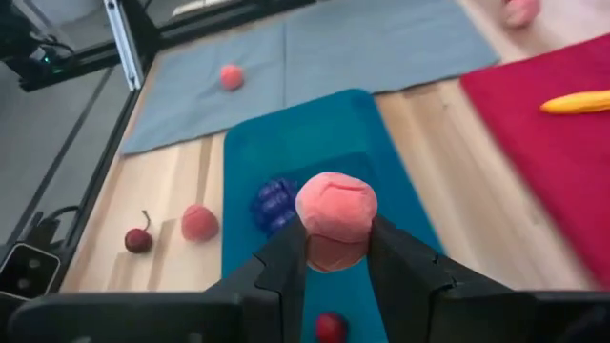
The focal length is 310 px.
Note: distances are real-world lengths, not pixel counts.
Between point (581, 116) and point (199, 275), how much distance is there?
34.3 centimetres

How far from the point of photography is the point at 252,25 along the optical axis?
509mm

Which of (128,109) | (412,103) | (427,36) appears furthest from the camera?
(128,109)

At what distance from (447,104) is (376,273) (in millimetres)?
263

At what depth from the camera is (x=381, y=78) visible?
348mm

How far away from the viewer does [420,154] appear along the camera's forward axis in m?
0.277

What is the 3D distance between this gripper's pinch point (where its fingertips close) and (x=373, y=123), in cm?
16.1

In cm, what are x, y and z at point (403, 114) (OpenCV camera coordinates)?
(9.8, -5.9, 31.1)

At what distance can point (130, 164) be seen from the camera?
375 millimetres

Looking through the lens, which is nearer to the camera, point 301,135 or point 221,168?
point 301,135

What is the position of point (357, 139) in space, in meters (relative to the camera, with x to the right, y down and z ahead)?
(0.048, -0.031, 0.285)

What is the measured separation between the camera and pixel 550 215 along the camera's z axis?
0.216m

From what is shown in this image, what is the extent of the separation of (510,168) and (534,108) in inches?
2.68

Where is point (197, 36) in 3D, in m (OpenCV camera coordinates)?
(-0.188, -0.239, 0.536)

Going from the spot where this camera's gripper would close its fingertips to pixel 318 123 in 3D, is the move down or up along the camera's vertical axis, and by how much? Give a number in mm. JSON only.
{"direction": "up", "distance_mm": 62}

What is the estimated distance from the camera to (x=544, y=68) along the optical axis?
291mm

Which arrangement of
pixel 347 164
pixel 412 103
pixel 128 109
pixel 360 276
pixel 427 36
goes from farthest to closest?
pixel 128 109, pixel 427 36, pixel 412 103, pixel 347 164, pixel 360 276

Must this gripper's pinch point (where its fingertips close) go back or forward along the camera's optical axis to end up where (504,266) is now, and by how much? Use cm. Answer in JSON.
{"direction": "forward", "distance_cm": 9.6}

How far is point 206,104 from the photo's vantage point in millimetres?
406

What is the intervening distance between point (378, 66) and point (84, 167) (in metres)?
0.389

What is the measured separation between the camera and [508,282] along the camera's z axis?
0.653ft

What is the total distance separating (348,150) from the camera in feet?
0.962

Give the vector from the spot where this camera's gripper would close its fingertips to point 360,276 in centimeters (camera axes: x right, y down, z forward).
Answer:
(2.9, 5.6, 11.5)

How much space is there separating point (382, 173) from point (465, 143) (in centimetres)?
8.2

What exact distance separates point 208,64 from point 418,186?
1.199 feet

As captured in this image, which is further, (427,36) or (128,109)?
(128,109)

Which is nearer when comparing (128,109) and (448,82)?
(448,82)
